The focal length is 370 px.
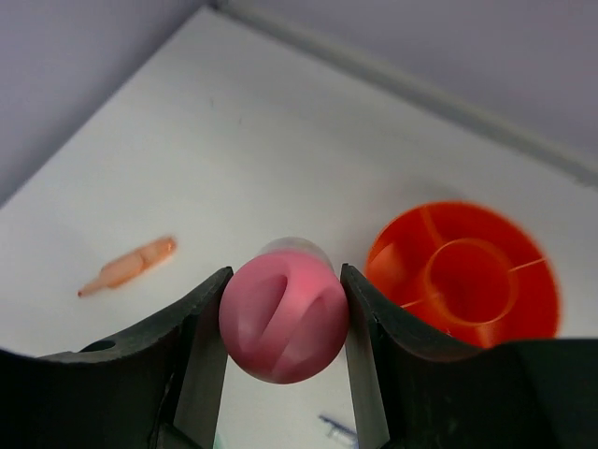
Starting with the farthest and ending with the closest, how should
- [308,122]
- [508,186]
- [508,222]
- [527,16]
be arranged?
[308,122] > [508,186] > [527,16] > [508,222]

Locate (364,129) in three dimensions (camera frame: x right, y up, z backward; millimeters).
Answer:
(78, 118, -447)

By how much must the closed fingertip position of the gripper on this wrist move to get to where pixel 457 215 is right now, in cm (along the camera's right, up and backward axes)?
(13.5, 2.9, -15.5)

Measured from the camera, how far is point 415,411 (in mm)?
56

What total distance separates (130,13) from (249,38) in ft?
0.534

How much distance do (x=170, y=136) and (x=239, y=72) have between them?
5.00 inches

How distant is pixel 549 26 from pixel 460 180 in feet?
0.531

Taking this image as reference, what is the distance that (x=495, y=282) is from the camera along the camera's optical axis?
0.270 meters

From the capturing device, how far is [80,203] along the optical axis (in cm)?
43.7

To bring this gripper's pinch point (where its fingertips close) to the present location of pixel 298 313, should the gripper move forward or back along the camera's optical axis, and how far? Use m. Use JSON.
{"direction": "back", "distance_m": 0.041}

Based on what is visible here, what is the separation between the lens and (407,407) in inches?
2.24

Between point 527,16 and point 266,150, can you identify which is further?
point 266,150

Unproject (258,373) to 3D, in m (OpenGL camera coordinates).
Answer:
(-0.013, -0.044, -0.110)

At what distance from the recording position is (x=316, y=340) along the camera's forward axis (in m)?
0.110

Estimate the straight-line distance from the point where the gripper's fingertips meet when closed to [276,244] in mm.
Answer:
241

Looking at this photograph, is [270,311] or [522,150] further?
[522,150]

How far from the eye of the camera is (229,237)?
0.408 metres

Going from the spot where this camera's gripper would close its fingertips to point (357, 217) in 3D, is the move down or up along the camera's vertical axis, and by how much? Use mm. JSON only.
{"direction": "up", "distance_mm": 30}

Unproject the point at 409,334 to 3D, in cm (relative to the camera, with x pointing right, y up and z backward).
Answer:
(2.4, -2.3, -8.0)

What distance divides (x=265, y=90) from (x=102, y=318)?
0.332 meters

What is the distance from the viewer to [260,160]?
1.448 feet

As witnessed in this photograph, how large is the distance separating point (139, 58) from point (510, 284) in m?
0.550

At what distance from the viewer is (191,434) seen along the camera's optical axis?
84mm

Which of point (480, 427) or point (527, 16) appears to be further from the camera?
point (527, 16)

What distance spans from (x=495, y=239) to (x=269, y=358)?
0.274 metres

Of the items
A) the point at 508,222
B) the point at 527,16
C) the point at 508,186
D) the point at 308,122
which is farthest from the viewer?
the point at 308,122

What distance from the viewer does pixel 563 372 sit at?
0.104ft
